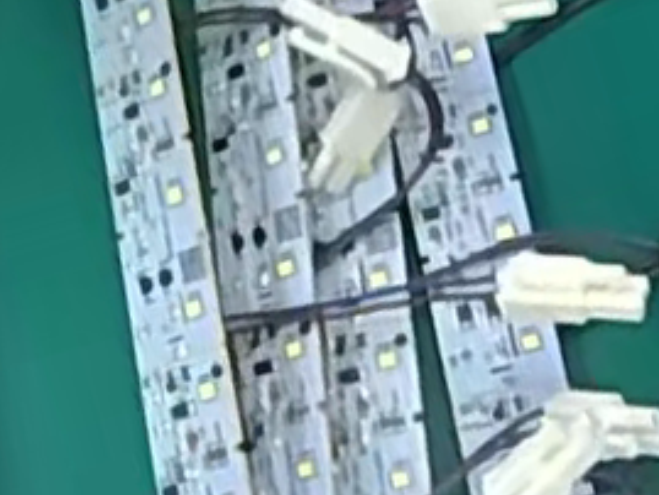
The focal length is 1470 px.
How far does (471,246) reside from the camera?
31.2cm

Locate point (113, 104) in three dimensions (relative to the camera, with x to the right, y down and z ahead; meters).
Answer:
(-0.046, -0.031, 0.313)

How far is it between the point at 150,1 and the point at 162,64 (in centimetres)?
1.5

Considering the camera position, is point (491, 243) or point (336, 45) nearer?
point (336, 45)

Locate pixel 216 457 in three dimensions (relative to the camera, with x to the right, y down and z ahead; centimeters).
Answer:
(-2.2, 4.1, 28.8)

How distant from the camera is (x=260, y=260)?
0.991 ft

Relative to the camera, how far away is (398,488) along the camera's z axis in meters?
0.292

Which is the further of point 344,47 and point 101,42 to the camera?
point 101,42

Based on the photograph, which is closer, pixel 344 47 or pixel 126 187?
pixel 344 47

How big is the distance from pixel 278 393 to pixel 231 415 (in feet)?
0.039

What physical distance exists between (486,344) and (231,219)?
5.9 centimetres

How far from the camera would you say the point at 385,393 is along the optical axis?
297 millimetres

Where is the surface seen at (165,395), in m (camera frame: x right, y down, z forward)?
(-0.033, 0.030, 0.298)

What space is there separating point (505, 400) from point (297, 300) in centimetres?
4.8

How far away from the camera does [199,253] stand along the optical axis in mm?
295

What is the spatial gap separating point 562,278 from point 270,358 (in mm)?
64

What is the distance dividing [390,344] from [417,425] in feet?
0.056

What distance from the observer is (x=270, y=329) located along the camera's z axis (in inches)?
11.71

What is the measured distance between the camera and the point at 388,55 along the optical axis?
280mm

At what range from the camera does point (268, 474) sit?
29.2 centimetres

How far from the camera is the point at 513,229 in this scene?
31.2cm
